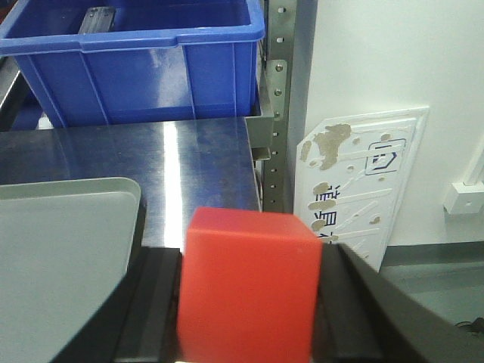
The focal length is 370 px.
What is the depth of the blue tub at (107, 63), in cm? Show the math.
Physical span ≈ 31.4 cm
Opposite edges: (18, 63), (255, 63)
Apparent span = 255 - 18 = 237 px
Depth = focal length · physical span / apparent span = 370 · 31.4 / 237 = 49.0 cm
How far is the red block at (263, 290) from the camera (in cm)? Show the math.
Physical span ≈ 3.2 cm
Opposite edges: (180, 283), (316, 295)
Apparent span = √((316 - 180)² + (295 - 283)²) = 137 px
Depth = focal length · physical span / apparent span = 370 · 3.2 / 137 = 8.6 cm
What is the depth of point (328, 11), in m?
0.71
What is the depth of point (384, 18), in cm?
72.8
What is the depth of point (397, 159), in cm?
96.2
